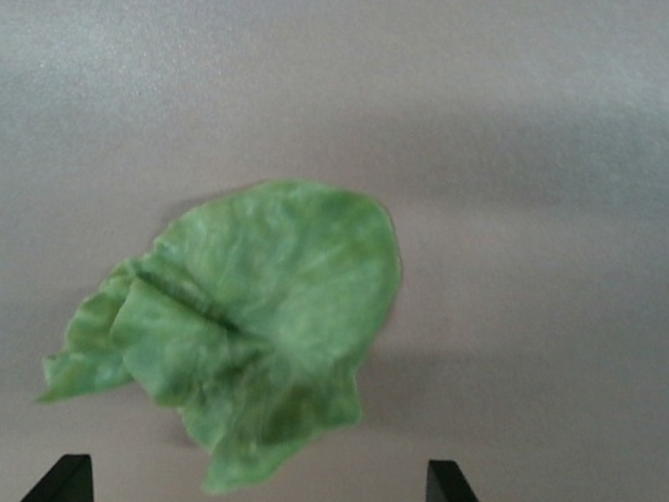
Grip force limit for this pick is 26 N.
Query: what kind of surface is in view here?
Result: It's a plain, smooth greyish surface with a slight sheen.
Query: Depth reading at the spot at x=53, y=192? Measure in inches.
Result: Close to 7.8 inches.
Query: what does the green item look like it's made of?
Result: thin, soft leafy material
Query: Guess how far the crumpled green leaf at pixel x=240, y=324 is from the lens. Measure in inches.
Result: The camera is 7.6 inches from the crumpled green leaf at pixel x=240, y=324.
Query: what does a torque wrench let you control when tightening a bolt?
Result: how much torque is applied
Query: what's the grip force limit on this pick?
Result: The grip force limit is 26 N.
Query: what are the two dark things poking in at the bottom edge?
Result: probably the gripper's finger tips
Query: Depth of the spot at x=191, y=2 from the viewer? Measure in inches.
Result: The camera is 7.3 inches from the spot at x=191, y=2.
